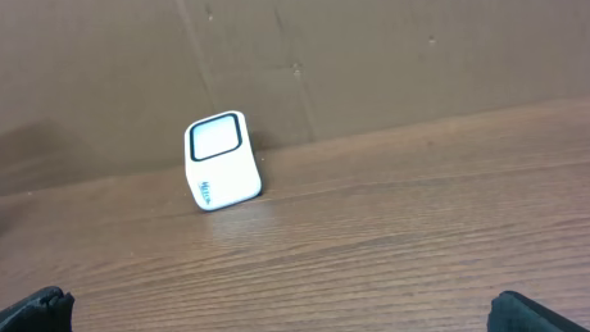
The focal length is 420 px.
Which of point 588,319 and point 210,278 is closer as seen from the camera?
point 588,319

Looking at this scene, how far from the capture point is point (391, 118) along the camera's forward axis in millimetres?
614

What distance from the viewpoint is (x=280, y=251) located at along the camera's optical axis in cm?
43.1

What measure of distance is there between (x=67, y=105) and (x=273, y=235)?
0.511 meters

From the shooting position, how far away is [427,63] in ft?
1.853

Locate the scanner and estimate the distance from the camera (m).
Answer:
(221, 160), 0.530 m

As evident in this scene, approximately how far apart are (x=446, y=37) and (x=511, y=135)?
5.93 inches

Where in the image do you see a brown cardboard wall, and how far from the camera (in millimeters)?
(399, 18), 544 millimeters

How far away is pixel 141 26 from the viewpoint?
63.1cm

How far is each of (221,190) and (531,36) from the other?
0.439 m

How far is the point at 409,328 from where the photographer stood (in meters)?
0.304

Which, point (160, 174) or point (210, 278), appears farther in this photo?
point (160, 174)

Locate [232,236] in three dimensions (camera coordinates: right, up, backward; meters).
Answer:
(-0.072, -0.081, -0.481)

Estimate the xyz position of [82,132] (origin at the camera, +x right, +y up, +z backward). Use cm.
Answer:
(-39.2, 6.2, -76.1)

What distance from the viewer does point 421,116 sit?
1.975 feet

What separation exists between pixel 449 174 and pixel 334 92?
0.732 feet

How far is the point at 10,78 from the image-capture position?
739 millimetres

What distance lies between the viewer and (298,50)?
0.596 metres
